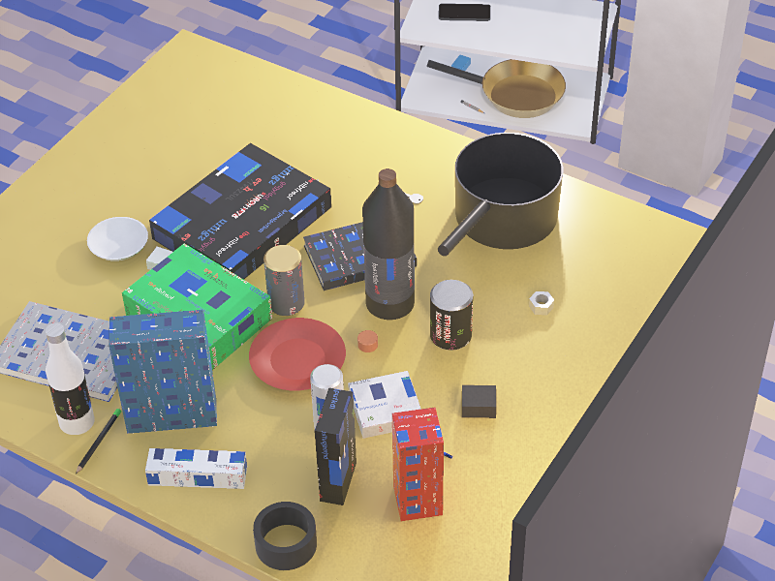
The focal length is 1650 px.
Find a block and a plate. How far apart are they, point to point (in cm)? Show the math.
Block: at (479, 401), depth ≈ 278.0 cm
Plate: at (294, 351), depth ≈ 289.8 cm
Gap across the image ≈ 32.6 cm
Depth gap = 289.8 - 278.0 = 11.8 cm
Total distance = sqrt(gap across the image^2 + depth gap^2) = sqrt(32.6^2 + 11.8^2) = 34.7 cm
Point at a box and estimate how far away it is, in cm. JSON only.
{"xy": [382, 401], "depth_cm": 278.6}
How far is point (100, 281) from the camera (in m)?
3.03
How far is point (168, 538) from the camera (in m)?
3.75
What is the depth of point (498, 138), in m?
3.13
